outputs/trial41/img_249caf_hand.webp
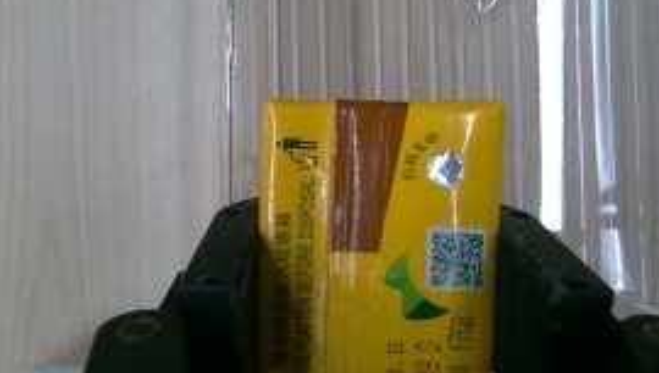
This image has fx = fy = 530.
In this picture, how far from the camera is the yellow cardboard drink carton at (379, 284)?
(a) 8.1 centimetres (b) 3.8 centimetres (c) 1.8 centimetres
(a) 8.1 centimetres
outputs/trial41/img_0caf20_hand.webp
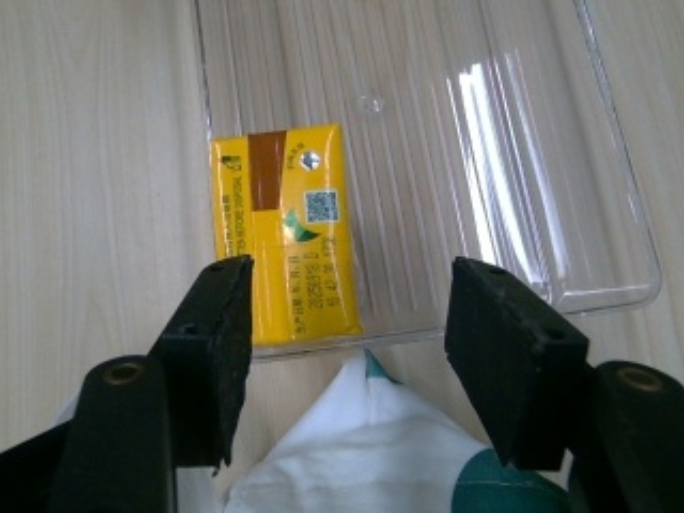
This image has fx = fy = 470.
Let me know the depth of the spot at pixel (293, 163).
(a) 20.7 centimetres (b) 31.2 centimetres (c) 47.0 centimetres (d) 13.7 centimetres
(d) 13.7 centimetres
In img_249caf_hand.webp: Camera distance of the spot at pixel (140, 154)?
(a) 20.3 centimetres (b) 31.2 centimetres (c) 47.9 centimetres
(a) 20.3 centimetres
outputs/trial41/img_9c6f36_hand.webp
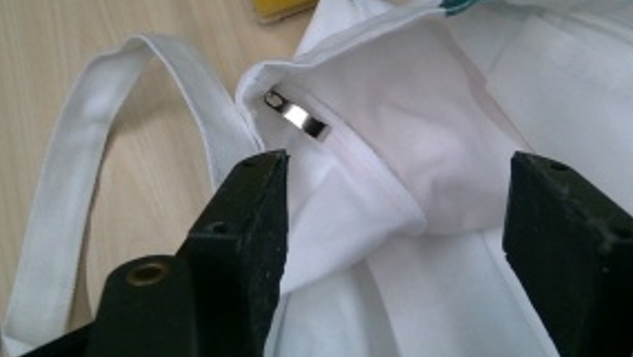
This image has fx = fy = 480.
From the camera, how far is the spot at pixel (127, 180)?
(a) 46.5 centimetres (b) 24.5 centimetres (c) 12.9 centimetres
(b) 24.5 centimetres
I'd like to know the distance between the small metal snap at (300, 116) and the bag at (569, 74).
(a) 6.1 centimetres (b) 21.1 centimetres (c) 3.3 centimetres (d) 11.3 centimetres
(d) 11.3 centimetres
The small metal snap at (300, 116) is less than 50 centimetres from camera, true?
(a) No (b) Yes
(b) Yes
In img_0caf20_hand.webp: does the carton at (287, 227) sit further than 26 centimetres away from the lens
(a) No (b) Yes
(a) No
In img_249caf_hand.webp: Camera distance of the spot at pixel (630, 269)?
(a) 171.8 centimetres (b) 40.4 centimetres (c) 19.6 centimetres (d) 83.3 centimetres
(c) 19.6 centimetres
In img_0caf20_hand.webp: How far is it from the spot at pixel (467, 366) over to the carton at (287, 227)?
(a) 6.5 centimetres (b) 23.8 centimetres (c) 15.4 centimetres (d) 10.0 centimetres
(a) 6.5 centimetres
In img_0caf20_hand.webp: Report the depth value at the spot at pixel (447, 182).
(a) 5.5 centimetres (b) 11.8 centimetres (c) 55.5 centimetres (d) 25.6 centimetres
(d) 25.6 centimetres
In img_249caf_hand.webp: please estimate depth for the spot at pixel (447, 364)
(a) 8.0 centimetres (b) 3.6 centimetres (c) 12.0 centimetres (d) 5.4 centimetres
(a) 8.0 centimetres
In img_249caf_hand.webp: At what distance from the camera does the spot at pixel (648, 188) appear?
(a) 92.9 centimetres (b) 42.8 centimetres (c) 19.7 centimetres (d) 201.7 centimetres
(c) 19.7 centimetres
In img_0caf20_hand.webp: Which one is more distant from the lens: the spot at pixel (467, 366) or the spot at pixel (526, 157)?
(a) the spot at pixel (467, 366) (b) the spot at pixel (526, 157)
(b) the spot at pixel (526, 157)
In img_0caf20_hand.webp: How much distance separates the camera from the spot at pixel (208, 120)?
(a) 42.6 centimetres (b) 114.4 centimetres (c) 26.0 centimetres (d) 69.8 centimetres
(c) 26.0 centimetres
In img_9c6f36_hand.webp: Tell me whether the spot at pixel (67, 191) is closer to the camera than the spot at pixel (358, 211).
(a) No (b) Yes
(a) No
